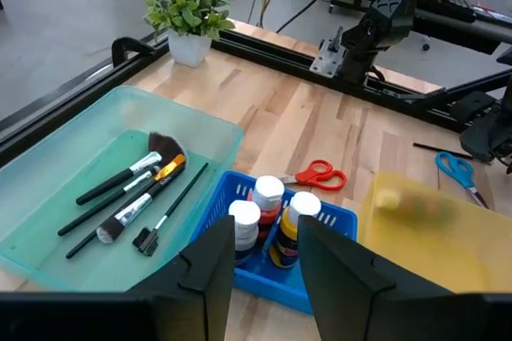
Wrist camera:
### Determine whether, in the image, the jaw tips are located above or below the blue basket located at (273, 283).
The jaw tips appear above the blue basket located at (273, 283) in the image.

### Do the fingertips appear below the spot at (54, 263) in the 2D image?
Nope.

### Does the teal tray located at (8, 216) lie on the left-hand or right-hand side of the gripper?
From what I can see, left.

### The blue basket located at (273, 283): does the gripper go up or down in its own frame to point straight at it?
Move down.

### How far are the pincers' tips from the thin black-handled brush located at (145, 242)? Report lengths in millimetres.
About 249 millimetres.

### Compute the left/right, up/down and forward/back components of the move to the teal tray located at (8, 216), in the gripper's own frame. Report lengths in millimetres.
Go 249 millimetres to the left, 93 millimetres down and 182 millimetres forward.

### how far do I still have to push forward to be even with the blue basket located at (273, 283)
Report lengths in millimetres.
Something like 120 millimetres.

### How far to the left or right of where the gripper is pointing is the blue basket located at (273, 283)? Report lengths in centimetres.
About 1.9 centimetres to the right, I think.

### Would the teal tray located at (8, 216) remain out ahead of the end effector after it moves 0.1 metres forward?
yep

